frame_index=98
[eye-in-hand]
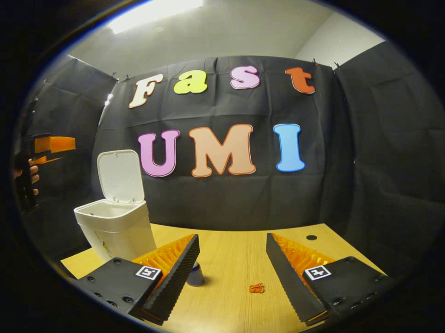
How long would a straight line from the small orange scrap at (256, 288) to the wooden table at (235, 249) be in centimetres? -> About 24.5 centimetres.
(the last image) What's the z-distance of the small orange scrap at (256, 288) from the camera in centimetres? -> About 28.0 centimetres.
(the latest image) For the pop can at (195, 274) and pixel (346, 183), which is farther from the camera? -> Pixel (346, 183).
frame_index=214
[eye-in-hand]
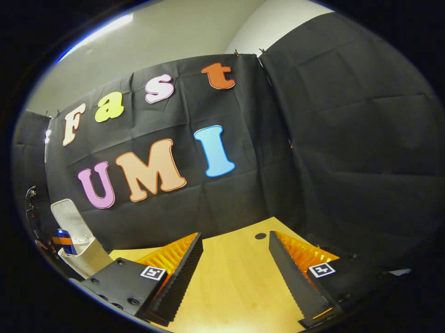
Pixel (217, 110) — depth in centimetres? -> About 67.5 centimetres.
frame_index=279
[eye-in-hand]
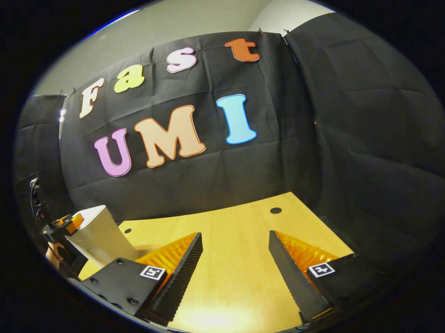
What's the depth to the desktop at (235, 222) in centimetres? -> About 60.7 centimetres.
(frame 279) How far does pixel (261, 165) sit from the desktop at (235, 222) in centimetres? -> About 38.7 centimetres.
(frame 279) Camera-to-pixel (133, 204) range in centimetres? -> About 81.2 centimetres.
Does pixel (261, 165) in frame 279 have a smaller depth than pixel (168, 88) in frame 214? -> No.
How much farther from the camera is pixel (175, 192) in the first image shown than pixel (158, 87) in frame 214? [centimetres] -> 22.9 centimetres.
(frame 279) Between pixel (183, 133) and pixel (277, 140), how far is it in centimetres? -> About 51.1 centimetres.
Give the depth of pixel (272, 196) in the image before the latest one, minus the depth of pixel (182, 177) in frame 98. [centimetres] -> -12.1 centimetres.
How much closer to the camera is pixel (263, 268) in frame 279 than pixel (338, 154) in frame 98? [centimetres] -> 43.9 centimetres.
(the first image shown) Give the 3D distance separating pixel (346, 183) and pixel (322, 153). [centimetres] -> About 28.3 centimetres.
